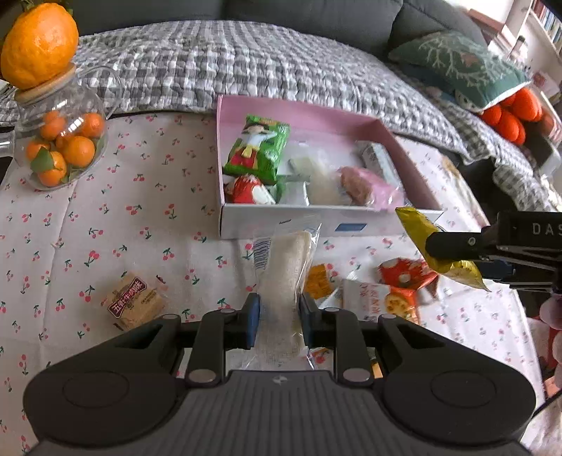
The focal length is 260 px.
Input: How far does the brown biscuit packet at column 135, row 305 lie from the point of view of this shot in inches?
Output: 6.5 in
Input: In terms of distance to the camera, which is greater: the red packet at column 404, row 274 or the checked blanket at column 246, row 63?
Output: the checked blanket
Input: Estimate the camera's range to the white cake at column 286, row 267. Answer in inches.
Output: 6.0 in
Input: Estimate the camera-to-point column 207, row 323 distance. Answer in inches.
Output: 3.5 in
